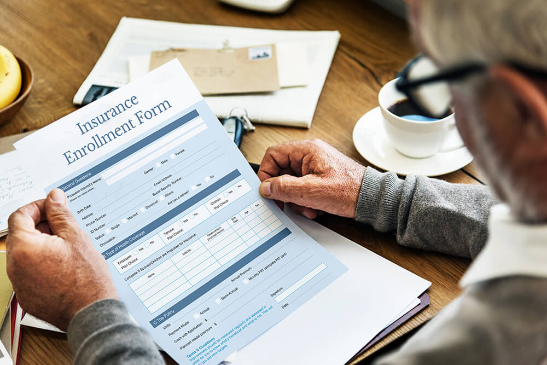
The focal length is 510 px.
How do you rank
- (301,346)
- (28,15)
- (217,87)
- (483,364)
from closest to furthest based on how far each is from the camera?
(483,364)
(301,346)
(217,87)
(28,15)

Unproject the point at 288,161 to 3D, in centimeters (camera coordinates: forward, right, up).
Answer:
(92, 3, 4)

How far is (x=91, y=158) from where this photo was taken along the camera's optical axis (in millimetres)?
812

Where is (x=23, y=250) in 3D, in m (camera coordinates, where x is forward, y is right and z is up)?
(0.72, -0.35, -0.09)

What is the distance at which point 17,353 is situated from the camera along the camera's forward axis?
75cm

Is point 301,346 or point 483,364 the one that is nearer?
point 483,364

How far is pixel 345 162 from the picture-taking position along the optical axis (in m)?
0.90

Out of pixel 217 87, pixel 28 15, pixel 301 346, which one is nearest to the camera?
pixel 301 346

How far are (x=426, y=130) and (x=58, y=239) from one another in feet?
2.00

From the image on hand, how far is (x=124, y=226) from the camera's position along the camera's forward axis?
31.0 inches

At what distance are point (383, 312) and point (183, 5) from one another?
946 millimetres

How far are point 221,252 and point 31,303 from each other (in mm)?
276

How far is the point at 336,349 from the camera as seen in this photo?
2.37 feet

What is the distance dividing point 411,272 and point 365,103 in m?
0.42

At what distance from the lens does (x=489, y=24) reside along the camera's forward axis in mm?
410

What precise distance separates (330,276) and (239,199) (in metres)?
0.19

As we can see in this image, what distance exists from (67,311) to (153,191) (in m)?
0.22

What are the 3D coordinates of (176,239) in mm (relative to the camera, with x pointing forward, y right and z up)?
(795, -150, -88)

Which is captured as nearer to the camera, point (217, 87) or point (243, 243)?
point (243, 243)

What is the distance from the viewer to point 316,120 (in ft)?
3.48

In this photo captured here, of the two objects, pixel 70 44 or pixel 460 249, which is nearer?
pixel 460 249

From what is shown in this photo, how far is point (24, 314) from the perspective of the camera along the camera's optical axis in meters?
0.78

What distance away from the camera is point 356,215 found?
33.6 inches
